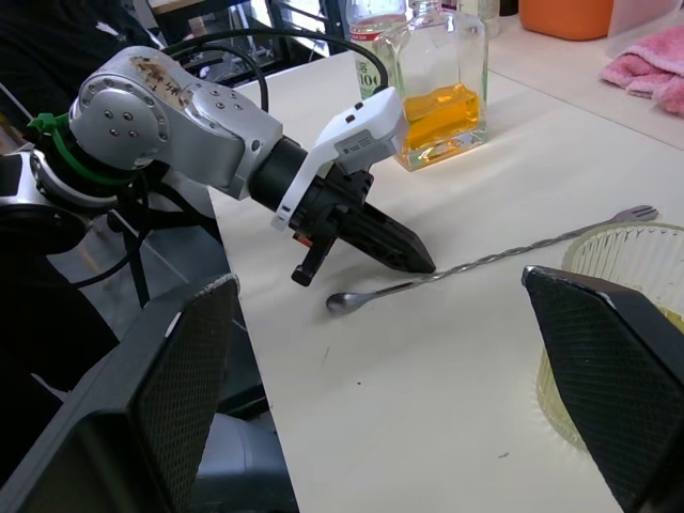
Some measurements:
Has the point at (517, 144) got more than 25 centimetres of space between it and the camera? Yes
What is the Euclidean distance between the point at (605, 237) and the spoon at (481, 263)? About 12.5 centimetres
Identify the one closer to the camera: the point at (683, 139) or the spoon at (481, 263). The spoon at (481, 263)
